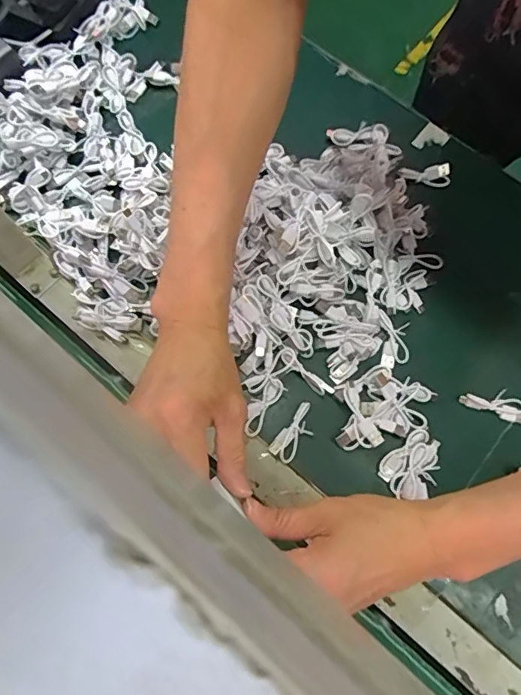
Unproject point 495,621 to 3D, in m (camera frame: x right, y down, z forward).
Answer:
(0.200, 0.233, 0.434)

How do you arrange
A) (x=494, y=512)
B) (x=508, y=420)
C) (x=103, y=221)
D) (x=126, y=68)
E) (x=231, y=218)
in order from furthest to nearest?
(x=126, y=68), (x=103, y=221), (x=508, y=420), (x=231, y=218), (x=494, y=512)

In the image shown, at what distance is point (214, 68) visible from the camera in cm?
34.1

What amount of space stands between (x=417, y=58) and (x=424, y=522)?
5.165 ft

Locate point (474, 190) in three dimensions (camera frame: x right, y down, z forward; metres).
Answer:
(0.248, -0.182, 0.591)

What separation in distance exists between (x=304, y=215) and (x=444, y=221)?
20.7 centimetres

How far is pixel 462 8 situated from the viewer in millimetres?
584

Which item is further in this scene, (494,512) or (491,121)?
(491,121)

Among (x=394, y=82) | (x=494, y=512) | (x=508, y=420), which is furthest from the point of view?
(x=394, y=82)

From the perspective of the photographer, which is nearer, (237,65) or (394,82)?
(237,65)

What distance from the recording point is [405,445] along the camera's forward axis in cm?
47.0

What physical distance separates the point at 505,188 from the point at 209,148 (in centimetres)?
39.5

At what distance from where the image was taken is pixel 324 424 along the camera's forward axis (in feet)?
1.610

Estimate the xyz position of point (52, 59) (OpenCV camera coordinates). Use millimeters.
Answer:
(-244, -337, 597)

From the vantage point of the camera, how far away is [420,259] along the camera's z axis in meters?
0.531

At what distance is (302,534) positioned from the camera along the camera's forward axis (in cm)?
36.0

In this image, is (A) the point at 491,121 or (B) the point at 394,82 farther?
(B) the point at 394,82

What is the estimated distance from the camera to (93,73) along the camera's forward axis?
0.591 m

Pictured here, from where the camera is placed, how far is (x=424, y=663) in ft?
1.430

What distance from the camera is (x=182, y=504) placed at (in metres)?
0.333

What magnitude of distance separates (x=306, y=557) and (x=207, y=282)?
0.658ft

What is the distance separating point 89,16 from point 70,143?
7.23 inches

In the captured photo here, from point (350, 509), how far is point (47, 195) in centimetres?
44.0
